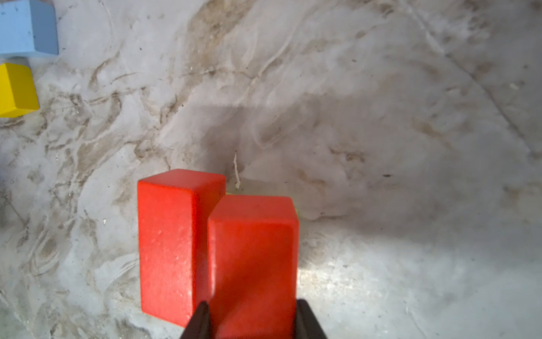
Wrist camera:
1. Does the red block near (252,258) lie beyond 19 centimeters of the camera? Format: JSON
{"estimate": false}
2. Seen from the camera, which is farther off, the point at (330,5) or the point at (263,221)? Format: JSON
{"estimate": "point at (330,5)"}
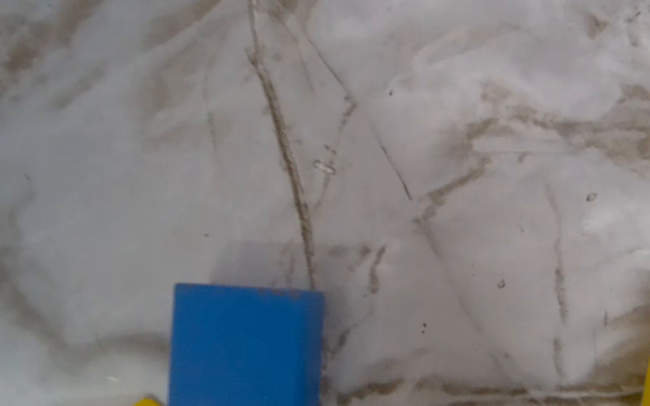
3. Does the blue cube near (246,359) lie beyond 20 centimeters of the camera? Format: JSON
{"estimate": false}
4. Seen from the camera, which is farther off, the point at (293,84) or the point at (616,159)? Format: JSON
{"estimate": "point at (293,84)"}
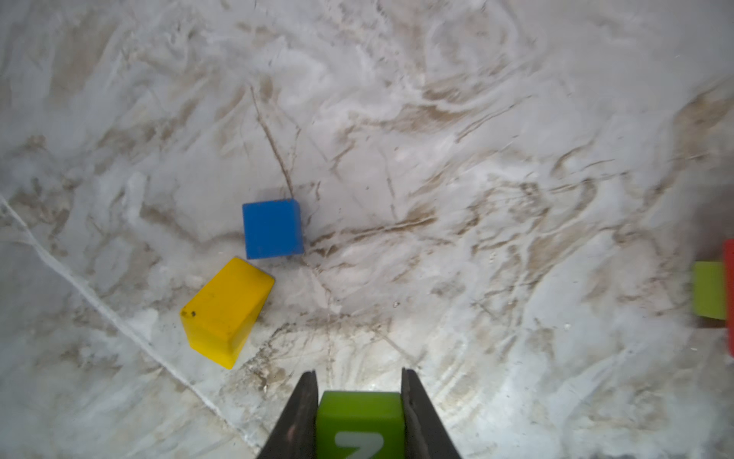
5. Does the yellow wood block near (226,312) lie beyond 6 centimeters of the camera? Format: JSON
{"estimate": true}
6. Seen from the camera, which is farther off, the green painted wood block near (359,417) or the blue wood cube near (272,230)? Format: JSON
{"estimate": "blue wood cube"}
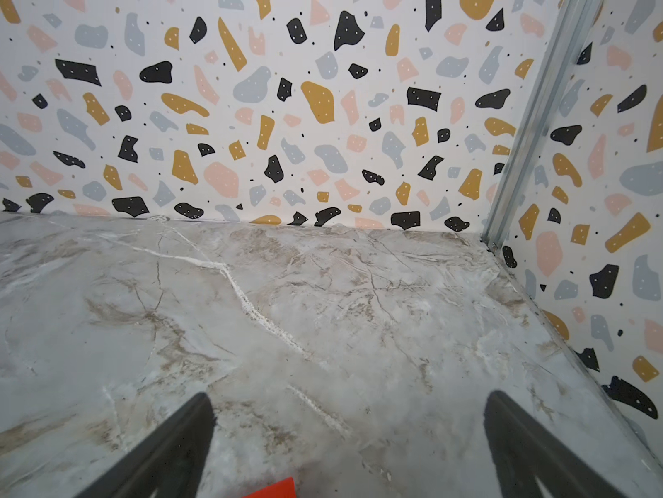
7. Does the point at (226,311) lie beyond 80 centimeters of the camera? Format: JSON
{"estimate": false}
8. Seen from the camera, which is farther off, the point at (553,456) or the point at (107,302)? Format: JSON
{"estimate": "point at (107,302)"}
